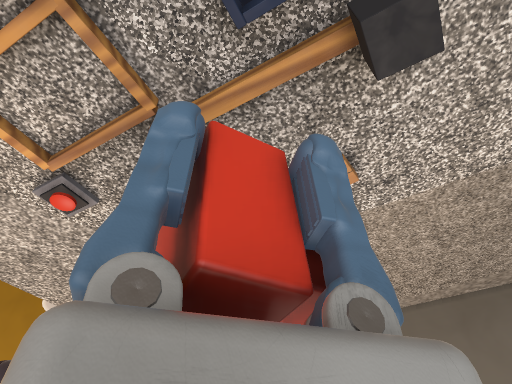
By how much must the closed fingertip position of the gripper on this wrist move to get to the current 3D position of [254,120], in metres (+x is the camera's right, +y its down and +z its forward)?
(0.000, -0.120, 0.502)

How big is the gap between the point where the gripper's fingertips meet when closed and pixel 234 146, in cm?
0.8

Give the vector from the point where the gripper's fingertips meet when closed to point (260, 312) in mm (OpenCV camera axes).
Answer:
(4, 51, -32)

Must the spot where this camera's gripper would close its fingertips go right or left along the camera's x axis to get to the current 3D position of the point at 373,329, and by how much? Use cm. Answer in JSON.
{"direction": "right", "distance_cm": 2.8}

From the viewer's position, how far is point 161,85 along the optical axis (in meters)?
0.57

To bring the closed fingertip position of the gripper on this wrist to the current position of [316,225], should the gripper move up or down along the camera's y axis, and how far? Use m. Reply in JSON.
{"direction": "down", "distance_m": 0.027}

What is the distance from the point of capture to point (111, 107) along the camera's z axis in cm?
60.0

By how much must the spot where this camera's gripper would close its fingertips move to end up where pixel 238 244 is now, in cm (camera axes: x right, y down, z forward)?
(-0.2, 3.1, -3.8)

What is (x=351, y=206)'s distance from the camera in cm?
10.3

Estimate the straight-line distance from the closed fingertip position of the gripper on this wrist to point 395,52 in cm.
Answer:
39.9

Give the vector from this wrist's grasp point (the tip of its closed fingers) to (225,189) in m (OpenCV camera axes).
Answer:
(-0.006, 0.017, -0.025)

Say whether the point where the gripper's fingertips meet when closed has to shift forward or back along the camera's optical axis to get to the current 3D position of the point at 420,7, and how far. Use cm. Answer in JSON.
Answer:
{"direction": "forward", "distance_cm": 27.1}

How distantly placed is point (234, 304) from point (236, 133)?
0.209ft

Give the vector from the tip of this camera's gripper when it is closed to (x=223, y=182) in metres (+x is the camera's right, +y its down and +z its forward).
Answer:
(-0.007, 0.015, -0.023)

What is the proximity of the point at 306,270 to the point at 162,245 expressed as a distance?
2.33 inches

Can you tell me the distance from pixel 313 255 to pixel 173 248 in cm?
4.7

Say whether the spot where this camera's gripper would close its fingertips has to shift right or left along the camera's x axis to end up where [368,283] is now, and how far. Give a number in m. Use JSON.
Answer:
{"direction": "right", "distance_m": 0.031}

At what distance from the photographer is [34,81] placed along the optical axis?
56.3cm

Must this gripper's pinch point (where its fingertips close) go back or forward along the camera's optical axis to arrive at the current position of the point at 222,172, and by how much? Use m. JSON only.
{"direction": "back", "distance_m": 0.020}

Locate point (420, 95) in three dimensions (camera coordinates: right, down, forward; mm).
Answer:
(300, -176, 591)
